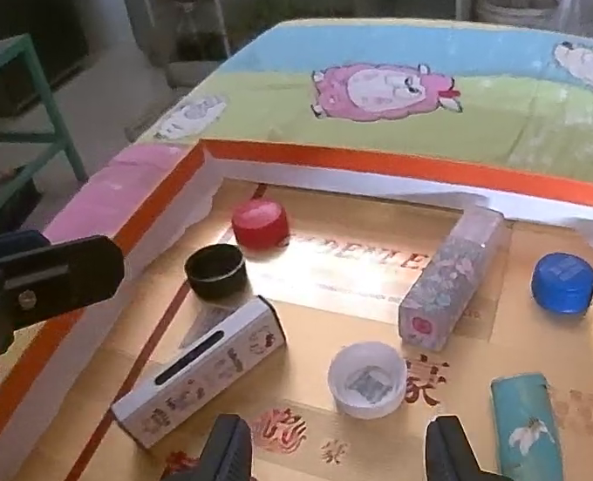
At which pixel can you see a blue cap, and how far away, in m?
(562, 281), 0.215 m

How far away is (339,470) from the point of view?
185mm

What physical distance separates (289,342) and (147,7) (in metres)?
2.021

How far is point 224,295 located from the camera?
0.849 feet

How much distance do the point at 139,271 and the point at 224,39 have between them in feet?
5.714

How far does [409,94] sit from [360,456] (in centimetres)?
29.3

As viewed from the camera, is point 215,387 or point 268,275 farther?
point 268,275

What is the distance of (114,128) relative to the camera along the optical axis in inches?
76.26

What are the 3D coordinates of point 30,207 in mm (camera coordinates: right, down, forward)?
(-865, -121, 1605)

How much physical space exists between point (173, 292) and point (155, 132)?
0.199 m

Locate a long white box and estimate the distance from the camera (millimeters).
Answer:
(201, 381), 207 millimeters

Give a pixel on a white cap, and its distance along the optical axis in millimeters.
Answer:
(366, 378), 203 millimeters

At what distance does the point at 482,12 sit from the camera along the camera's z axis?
1544mm

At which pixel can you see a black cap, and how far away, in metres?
(217, 274), 0.261 metres

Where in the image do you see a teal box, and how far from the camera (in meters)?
(529, 447), 0.163 meters

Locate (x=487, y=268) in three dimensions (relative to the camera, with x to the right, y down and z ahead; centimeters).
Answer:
(9.0, 1.3, 24.3)

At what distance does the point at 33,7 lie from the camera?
7.352 ft

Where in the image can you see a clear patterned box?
[453, 274]

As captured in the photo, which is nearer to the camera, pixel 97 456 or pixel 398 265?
pixel 97 456

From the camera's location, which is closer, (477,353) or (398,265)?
(477,353)

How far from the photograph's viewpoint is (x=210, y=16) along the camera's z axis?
1871 mm

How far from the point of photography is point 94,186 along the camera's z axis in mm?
369

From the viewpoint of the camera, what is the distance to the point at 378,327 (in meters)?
0.230
